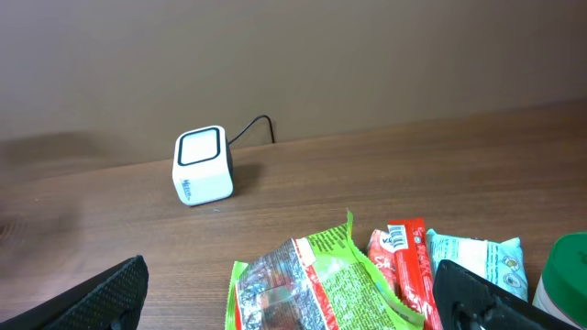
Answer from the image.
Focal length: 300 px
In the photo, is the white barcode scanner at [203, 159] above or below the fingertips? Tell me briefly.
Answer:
The white barcode scanner at [203, 159] appears above the fingertips in the photo.
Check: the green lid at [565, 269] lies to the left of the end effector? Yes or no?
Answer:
no
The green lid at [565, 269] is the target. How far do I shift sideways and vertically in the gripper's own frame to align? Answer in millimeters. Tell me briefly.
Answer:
It's 156mm right and 53mm down in the gripper's frame.
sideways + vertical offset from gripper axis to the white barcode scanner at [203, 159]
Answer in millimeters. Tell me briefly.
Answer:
It's 142mm left and 120mm down in the gripper's frame.
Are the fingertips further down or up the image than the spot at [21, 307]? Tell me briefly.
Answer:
The fingertips are further up in the image.
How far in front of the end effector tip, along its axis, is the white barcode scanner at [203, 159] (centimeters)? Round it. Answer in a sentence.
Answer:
The forward distance from the fingertips along the tool axis to the white barcode scanner at [203, 159] is 36cm.
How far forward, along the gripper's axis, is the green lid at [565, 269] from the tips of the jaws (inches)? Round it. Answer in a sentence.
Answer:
The axial distance from the jaws to the green lid at [565, 269] is 2in.
